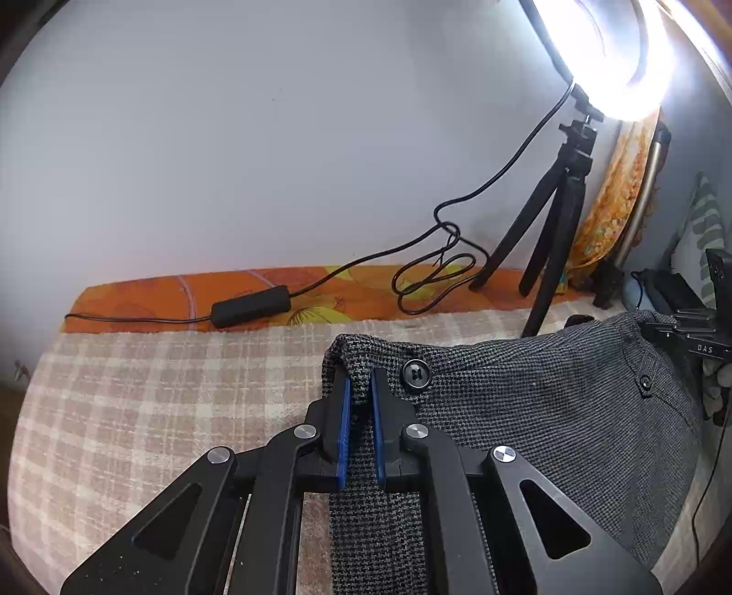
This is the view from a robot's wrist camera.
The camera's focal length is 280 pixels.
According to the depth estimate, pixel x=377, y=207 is 24.7 centimetres from the camera.
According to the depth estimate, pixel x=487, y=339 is 22.8 centimetres from the camera.
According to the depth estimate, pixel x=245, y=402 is 16.1 centimetres from the camera.
